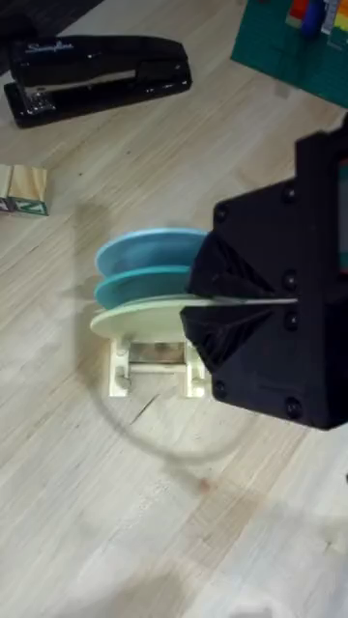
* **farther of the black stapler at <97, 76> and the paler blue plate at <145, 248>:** The black stapler.
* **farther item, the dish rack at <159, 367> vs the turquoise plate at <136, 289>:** The dish rack.
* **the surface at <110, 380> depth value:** 0.307 m.
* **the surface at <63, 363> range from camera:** 0.307 m.
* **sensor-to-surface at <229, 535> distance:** 0.308 m.
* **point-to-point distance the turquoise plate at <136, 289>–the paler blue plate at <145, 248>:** 0.028 m.
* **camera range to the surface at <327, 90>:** 0.408 m.
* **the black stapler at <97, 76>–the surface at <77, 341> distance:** 0.241 m.
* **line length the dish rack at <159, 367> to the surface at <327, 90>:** 0.371 m.
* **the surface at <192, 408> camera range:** 0.320 m.
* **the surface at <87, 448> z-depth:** 0.299 m.
